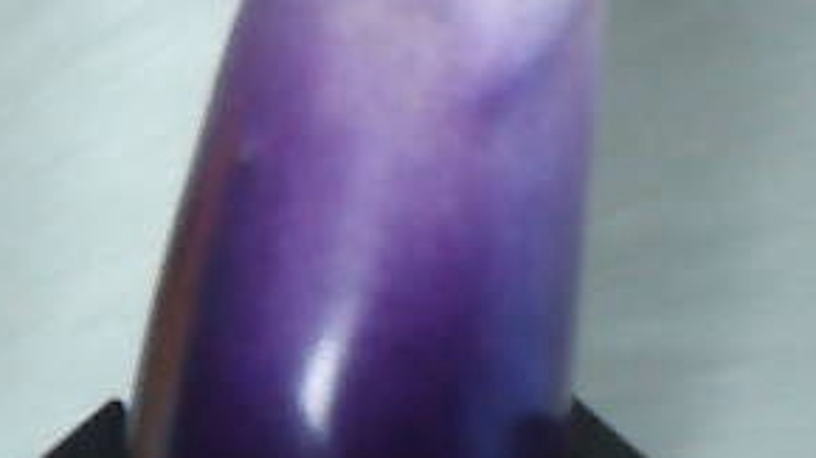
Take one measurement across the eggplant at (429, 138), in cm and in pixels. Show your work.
True size ~ 2.9 cm
Edge pixels: (210, 113), (585, 156)
Size in pixels = sqrt((585 - 210)**2 + (156 - 113)**2) = 377 px
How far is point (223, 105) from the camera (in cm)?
9.6
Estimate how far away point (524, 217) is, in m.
0.091
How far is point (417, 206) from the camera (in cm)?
8.7
